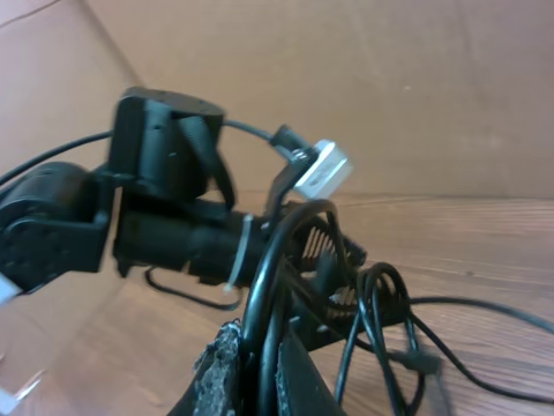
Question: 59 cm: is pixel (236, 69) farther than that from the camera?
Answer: yes

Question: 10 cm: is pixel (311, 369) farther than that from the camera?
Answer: no

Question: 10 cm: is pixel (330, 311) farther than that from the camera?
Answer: yes

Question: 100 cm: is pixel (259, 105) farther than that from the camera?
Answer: no

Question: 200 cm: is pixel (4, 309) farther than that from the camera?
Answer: no

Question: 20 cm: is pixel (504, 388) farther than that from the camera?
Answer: yes

